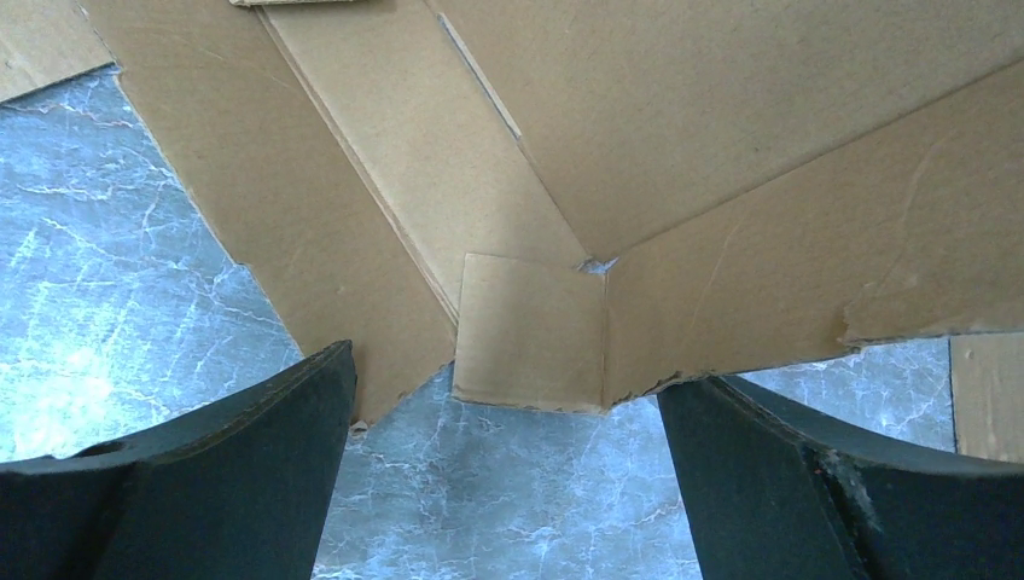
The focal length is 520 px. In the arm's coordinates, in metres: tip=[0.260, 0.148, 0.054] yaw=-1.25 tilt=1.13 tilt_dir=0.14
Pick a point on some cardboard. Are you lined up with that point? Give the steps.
Cardboard: at (51, 47)
Going straight down, the gripper lands at: (464, 361)
Offset right in the image ≈ -0.135 m
Offset up in the image ≈ 0.094 m
Image right, in the arm's axes = (cos(yaw), sin(yaw)) = (cos(-1.25), sin(-1.25)) = (0.315, -0.949)
Image up, in the arm's axes = (-sin(yaw), cos(yaw)) = (0.949, 0.315)
Move = offset right × image right + offset up × image up = -0.135 × (0.315, -0.949) + 0.094 × (0.949, 0.315) = (0.047, 0.158) m
Goal = tip + move = (0.260, 0.148) + (0.047, 0.158) = (0.307, 0.306) m
Length of the move = √(0.047² + 0.158²) = 0.165 m
Lined up (within 0.02 m)? 0.165 ≥ 0.02, so no
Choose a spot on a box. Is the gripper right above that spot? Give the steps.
Box: at (442, 151)
Going straight down, the gripper lands at: (464, 361)
Offset right in the image ≈ -0.011 m
Offset up in the image ≈ 0.078 m
Image right, in the arm's axes = (cos(yaw), sin(yaw)) = (cos(-1.25), sin(-1.25)) = (0.315, -0.949)
Image up, in the arm's axes = (-sin(yaw), cos(yaw)) = (0.949, 0.315)
Move = offset right × image right + offset up × image up = -0.011 × (0.315, -0.949) + 0.078 × (0.949, 0.315) = (0.071, 0.035) m
Goal = tip + move = (0.260, 0.148) + (0.071, 0.035) = (0.331, 0.183) m
Length of the move = √(0.071² + 0.035²) = 0.079 m
Lined up (within 0.02 m)? 0.079 ≥ 0.02, so no
